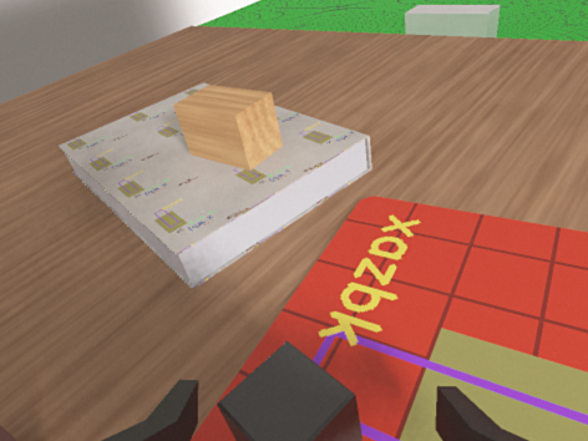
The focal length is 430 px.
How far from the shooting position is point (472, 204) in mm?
247

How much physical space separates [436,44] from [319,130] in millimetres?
254

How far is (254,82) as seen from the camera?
1.546 feet

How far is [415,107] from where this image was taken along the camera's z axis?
0.36 m

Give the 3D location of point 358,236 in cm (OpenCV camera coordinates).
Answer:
(3.6, 0.9, 24.0)

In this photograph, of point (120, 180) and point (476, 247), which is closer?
point (476, 247)

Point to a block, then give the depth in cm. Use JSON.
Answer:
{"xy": [293, 412], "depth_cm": 13.2}

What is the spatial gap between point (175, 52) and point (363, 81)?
1.103ft

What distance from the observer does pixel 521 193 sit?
0.25 meters

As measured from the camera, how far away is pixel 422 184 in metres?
0.27

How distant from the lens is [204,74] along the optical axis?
526mm

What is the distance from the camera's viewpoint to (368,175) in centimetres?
29.0

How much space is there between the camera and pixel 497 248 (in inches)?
8.44

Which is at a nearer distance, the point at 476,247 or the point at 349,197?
the point at 476,247

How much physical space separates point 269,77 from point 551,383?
0.40m

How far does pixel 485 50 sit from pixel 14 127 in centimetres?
51.4

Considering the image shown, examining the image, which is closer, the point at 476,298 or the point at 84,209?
the point at 476,298

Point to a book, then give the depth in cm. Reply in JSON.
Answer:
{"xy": [208, 191], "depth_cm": 25.8}

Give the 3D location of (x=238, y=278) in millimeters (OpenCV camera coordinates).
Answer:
(-30, 31, 232)
